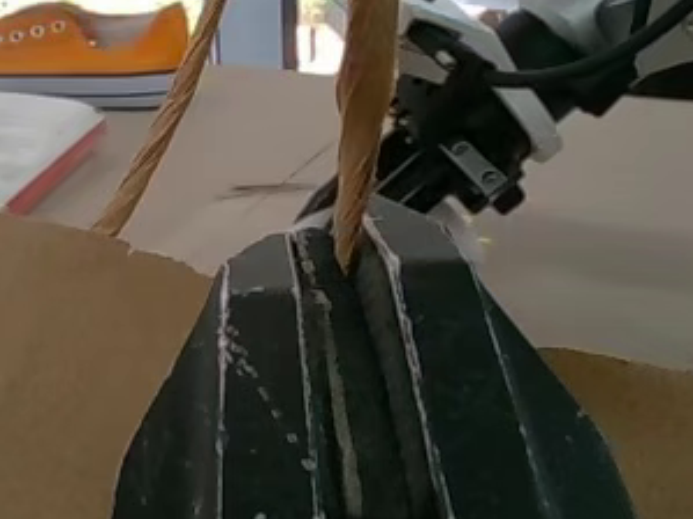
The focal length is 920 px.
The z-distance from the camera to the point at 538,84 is 0.339 metres.
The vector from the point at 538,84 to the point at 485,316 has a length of 0.282 metres.
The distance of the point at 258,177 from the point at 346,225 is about 0.475 metres.
